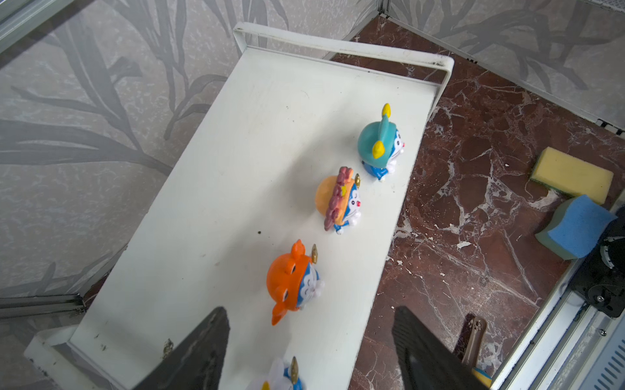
Question for the scene: gripper goes 1 inch ahead in its facing direction — is the teal figurine at x=381, y=144 still beyond it? Format: JSON
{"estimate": true}
The teal figurine at x=381, y=144 is on the left or the right of the end effector? Format: JSON
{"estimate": "right"}
How big is the gap between the gripper tips and the orange-hooded plastic figurine at x=294, y=282 in inches? Format: JSON
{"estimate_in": 0.9}
how far up or down should you move the gripper, in its own frame, to line up on the teal figurine at x=381, y=144 in inches? Format: JSON Positive means up.
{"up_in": 2.2}
